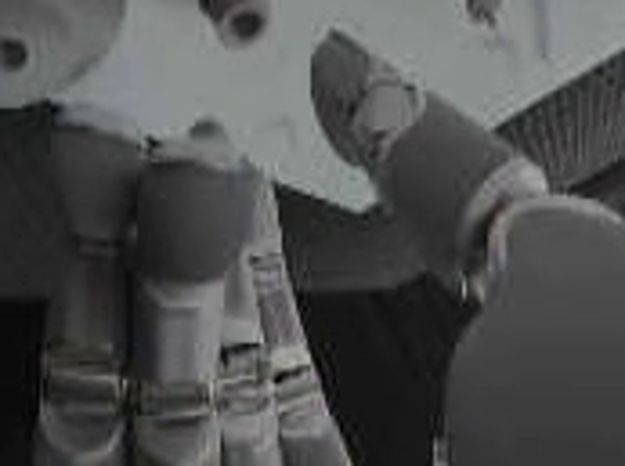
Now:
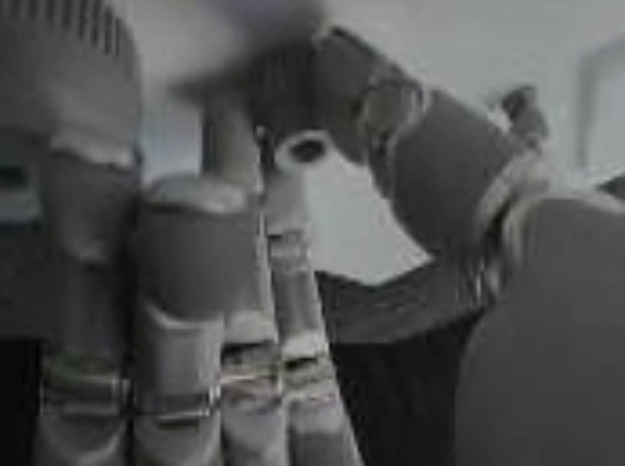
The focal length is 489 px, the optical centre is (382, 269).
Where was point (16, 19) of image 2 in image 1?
out of view
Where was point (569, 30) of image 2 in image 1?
out of view
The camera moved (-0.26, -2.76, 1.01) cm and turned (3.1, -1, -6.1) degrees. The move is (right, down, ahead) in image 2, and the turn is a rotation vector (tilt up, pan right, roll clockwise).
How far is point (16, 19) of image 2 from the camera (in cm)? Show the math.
Match in image 1: out of view, so can't triangulate
Depth ≈ 6.5 cm
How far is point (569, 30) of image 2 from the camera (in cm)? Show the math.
Match in image 1: out of view, so can't triangulate
Depth ≈ 13.8 cm
